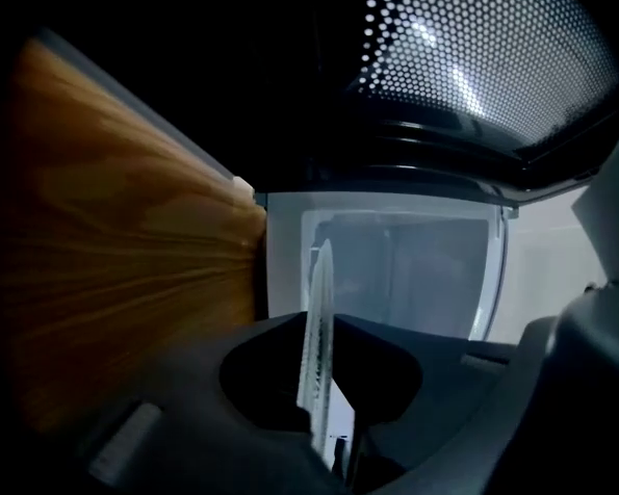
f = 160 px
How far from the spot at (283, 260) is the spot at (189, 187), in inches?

My estimate is 3.1 in.

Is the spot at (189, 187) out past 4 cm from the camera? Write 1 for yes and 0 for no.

1

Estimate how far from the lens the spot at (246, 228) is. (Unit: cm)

The camera is 12.0 cm from the spot at (246, 228).

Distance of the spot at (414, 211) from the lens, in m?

Around 0.114 m.

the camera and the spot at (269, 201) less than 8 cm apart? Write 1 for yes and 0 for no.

0

